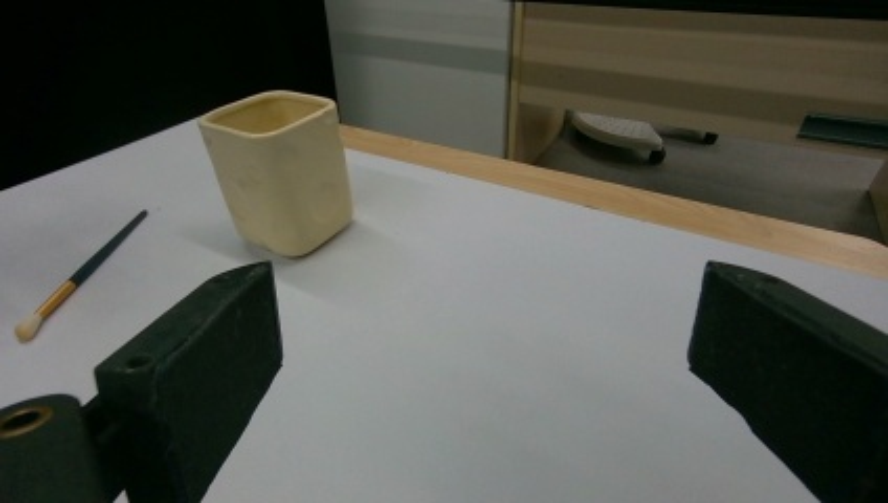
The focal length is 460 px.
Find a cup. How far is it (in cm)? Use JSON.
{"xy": [273, 141], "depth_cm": 30.3}
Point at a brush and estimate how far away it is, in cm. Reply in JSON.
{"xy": [26, 330], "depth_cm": 30.8}
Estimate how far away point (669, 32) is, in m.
1.200
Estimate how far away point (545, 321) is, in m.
0.303
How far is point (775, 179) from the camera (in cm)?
166.1
